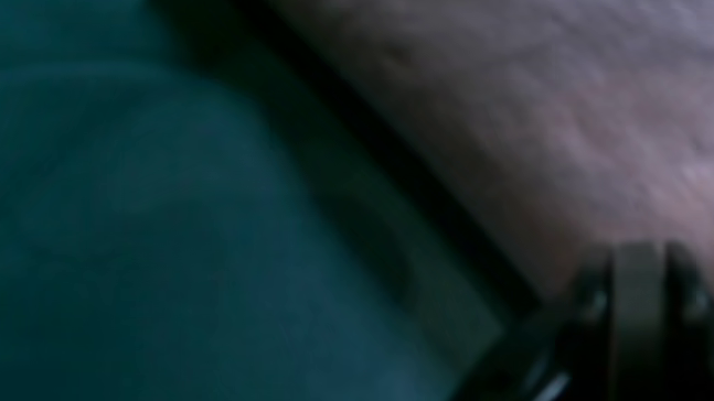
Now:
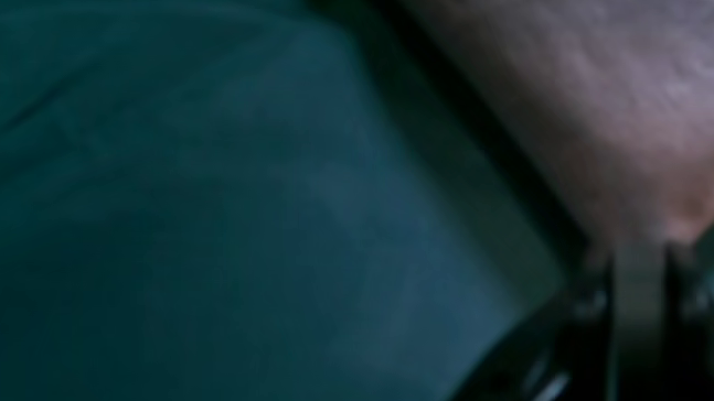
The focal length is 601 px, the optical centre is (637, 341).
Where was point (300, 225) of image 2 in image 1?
[220, 363]
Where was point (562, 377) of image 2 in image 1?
on the gripper
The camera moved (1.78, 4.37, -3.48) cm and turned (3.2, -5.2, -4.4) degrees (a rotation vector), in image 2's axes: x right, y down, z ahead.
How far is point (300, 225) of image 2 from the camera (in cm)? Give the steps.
Match in image 1: (220, 363)
Lens distortion: small
With the camera's turn undone = (220, 363) rotated by (-3.2, 5.2, 4.4) degrees = (294, 366)
Shift in y = 366 - 225 = 141 px
Pixels from centre = 366 - 341 = 25 px
Depth = (focal length · move down - pixels from centre · move ahead) / shift = (601 · 4.37 - 25 · (-3.48)) / 141 = (2626.37 - (-87)) / 141 = 2713.37 / 141 = 19.2 cm
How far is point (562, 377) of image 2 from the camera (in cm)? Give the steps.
Match in image 1: it moves with the camera, so can't triangulate
Depth by eye ≈ 8.8 cm
